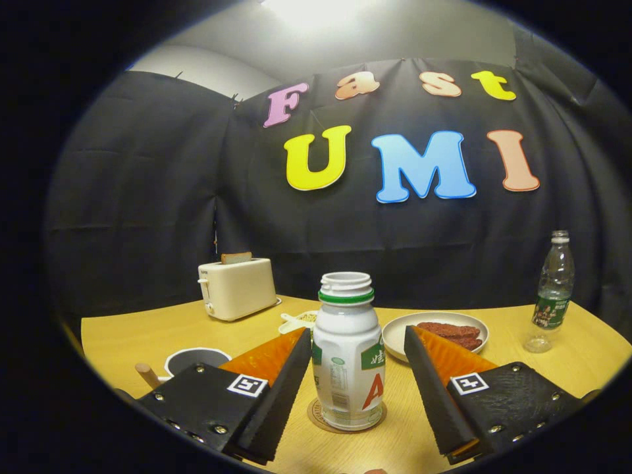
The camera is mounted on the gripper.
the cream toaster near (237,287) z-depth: 0.59 m
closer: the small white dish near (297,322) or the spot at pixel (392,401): the spot at pixel (392,401)
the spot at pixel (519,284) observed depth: 0.50 m
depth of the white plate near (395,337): 0.33 m
